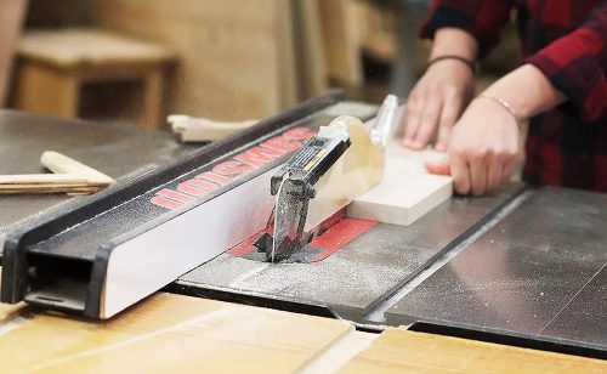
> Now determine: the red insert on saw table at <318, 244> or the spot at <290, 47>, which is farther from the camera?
The spot at <290, 47>.
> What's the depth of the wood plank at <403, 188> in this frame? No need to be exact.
1.9 m.
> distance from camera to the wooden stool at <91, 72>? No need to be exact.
3.5 m.
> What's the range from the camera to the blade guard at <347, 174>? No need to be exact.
1.8 m.
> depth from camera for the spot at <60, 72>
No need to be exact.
3.5 m.
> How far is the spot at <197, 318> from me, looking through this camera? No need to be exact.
1.5 m.
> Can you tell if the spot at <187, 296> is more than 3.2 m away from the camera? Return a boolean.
False
